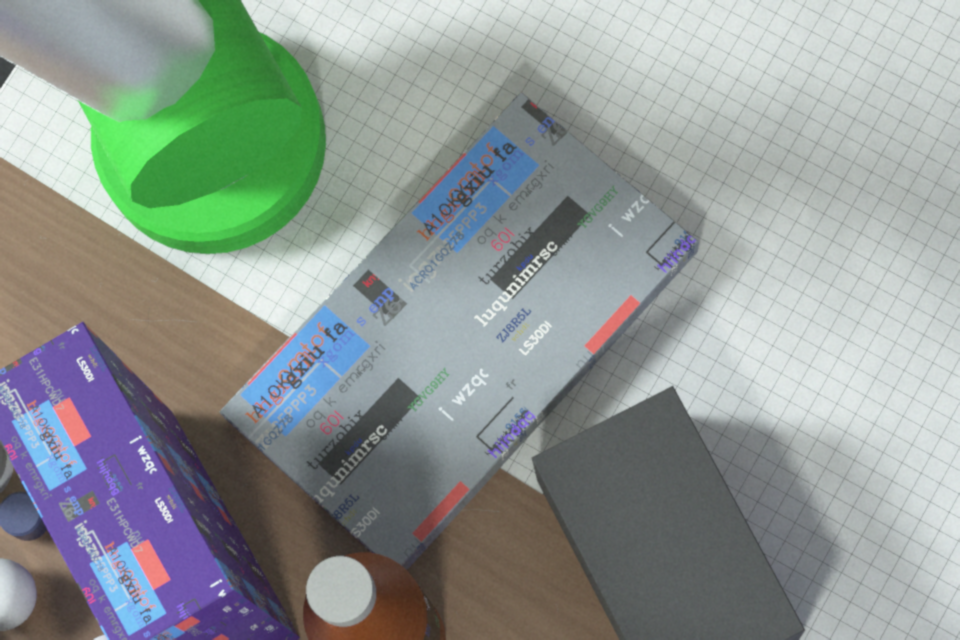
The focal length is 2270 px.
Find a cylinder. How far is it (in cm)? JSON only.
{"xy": [21, 517], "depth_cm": 126.2}
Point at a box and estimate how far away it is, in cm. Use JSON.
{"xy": [460, 332], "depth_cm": 126.8}
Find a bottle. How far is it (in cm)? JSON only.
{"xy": [367, 602], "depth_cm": 102.7}
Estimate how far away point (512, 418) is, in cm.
125.4
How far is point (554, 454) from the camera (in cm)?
119.5
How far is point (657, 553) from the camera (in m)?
1.18
